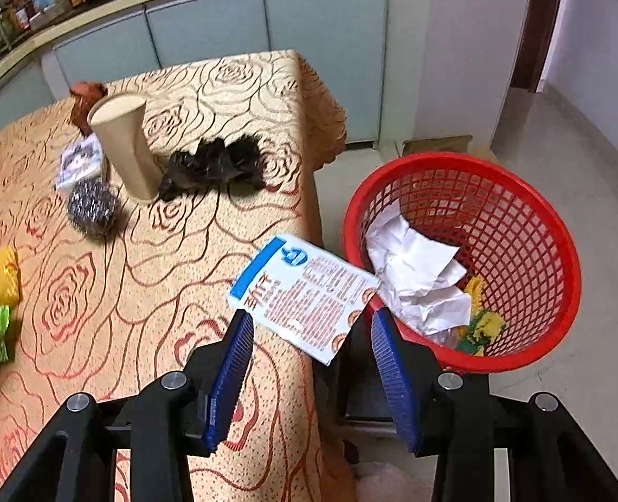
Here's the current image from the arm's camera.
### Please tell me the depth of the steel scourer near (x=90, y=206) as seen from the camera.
0.224 m.

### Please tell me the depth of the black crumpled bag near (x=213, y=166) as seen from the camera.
0.245 m.

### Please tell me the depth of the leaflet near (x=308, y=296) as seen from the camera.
0.206 m.

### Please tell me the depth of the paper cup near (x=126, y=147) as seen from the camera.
0.226 m.

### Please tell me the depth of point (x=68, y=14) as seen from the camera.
0.773 m.

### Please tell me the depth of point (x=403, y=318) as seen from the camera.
0.287 m.

